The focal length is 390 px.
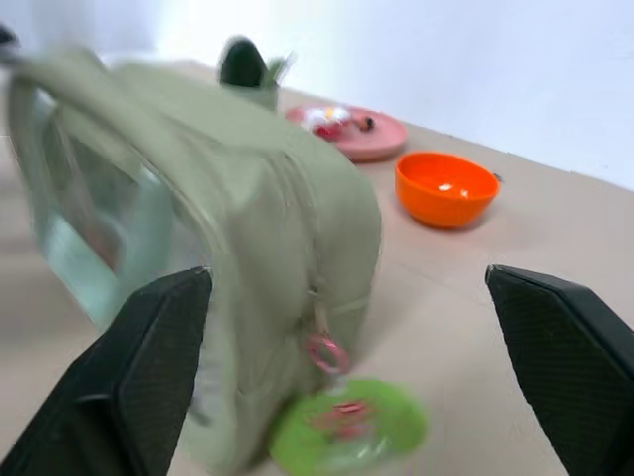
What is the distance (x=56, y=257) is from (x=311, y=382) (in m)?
0.175

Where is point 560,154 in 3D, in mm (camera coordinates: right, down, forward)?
(389, -131, 606)

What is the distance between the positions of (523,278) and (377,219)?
0.125 m

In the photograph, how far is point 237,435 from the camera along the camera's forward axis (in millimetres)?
184

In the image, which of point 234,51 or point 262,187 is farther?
point 234,51

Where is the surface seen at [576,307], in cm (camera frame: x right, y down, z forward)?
(4.8, 1.3, 7.1)

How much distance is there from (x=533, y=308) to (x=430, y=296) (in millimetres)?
248

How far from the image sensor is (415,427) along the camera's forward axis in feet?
0.727

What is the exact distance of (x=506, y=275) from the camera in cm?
9.3

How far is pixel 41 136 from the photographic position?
0.719ft

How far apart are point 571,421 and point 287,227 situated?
4.61 inches

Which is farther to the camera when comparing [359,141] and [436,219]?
[359,141]

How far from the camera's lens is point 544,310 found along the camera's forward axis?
78 millimetres

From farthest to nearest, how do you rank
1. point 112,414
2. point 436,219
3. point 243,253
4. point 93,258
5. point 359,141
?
point 359,141
point 436,219
point 93,258
point 243,253
point 112,414

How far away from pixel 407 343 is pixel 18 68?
0.273 metres

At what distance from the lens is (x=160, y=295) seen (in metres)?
0.076

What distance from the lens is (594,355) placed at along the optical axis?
6.4 centimetres

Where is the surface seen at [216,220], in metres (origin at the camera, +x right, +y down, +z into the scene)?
(-0.032, -0.006, 0.133)

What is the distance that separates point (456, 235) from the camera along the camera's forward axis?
40.9cm

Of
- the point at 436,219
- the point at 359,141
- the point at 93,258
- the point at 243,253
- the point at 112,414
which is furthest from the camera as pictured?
the point at 359,141

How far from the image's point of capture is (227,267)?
0.136 m

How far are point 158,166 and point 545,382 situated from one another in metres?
0.135

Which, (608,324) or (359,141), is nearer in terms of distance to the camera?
(608,324)
